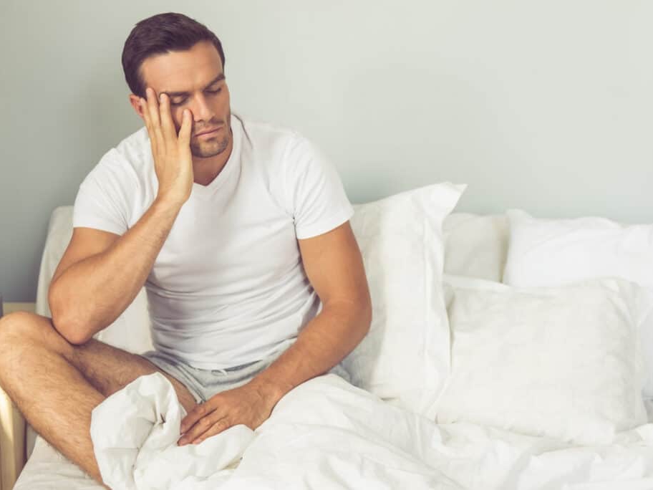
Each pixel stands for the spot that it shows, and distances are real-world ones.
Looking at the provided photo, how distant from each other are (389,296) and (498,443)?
47cm

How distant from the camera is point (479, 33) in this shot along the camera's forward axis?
227 cm

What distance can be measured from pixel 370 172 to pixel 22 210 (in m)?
0.92

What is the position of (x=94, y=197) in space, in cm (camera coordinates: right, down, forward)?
(-47, -10, 181)

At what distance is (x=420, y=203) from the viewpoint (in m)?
1.99

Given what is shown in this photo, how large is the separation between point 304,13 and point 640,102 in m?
0.87

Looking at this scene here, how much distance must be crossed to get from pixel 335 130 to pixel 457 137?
314mm

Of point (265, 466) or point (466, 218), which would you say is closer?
point (265, 466)

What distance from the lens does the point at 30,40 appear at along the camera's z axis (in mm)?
2264

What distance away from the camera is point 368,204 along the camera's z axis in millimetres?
2067

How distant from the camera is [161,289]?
1.93 meters

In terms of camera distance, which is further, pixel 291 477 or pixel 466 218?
pixel 466 218

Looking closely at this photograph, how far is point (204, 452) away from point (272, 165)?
2.23ft

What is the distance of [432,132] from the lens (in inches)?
91.7

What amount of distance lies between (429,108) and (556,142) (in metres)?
0.34

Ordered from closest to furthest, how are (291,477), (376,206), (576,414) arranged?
(291,477)
(576,414)
(376,206)

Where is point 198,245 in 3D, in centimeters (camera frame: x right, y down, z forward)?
(-26, 0, 186)

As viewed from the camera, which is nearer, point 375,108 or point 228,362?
point 228,362

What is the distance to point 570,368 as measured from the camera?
177cm

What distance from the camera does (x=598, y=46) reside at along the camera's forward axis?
225 cm

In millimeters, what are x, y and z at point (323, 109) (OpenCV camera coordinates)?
(-8, -347, 2320)

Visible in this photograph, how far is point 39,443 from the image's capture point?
5.68 ft

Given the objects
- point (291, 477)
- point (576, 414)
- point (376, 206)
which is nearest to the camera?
point (291, 477)
